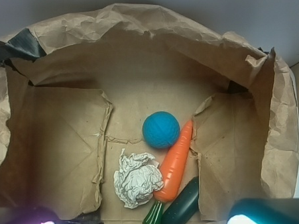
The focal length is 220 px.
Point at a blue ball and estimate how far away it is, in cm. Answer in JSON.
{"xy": [162, 129], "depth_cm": 22.0}
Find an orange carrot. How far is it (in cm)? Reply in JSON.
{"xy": [174, 162], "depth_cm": 23.2}
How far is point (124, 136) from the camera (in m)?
0.254
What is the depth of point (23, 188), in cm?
22.7
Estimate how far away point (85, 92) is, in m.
0.250
